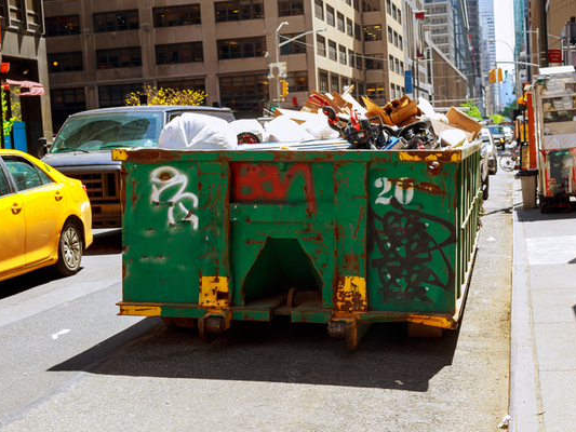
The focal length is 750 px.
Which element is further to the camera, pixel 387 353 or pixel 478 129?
pixel 478 129

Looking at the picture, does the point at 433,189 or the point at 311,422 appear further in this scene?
the point at 433,189

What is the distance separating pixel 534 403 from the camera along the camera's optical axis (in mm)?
4610

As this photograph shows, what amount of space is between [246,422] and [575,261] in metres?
6.09

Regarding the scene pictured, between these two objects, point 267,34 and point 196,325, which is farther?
point 267,34

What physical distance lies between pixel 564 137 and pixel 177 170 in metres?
10.5

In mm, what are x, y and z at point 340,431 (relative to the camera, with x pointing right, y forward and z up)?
(311, 4422, -1268)

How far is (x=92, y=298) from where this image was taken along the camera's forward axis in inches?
338

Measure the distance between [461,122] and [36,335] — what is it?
5558 millimetres

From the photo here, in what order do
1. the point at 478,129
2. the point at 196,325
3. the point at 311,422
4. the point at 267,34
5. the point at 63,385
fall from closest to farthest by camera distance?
the point at 311,422 → the point at 63,385 → the point at 196,325 → the point at 478,129 → the point at 267,34

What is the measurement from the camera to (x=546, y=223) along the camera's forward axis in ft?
43.8

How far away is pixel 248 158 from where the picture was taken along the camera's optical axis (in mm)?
5985

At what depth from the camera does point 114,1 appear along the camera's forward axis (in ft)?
236

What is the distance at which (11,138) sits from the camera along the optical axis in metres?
33.1

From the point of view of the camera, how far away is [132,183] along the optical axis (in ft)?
20.6

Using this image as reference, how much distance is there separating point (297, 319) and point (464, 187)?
7.12 ft

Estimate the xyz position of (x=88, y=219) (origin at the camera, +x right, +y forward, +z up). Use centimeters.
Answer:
(-283, 1060, -5)

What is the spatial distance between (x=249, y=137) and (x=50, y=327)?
3.98m

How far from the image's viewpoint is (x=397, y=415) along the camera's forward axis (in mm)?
4691

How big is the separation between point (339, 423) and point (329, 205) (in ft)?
6.23

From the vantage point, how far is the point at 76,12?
238 feet

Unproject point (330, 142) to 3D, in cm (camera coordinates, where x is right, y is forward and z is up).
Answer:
(39, 689, 68)

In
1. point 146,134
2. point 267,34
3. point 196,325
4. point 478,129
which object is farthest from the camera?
point 267,34
